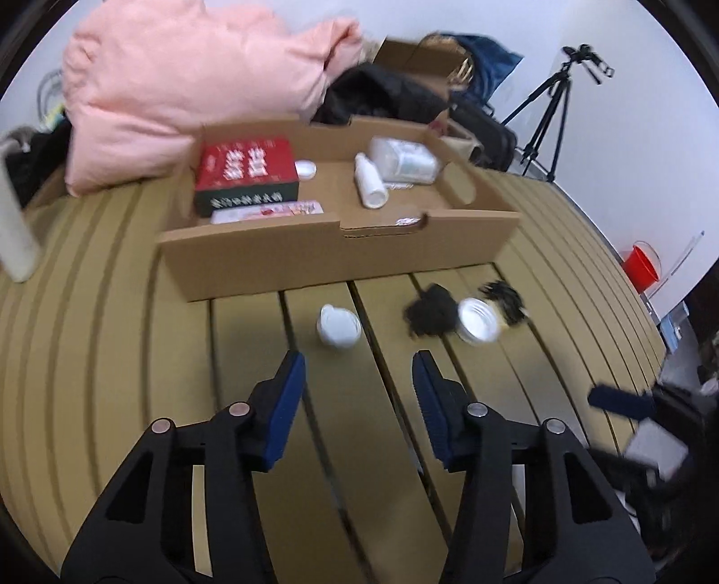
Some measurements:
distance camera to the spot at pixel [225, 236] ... 150 millimeters
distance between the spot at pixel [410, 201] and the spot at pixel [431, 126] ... 352 millimeters
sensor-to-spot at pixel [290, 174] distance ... 252 millimeters
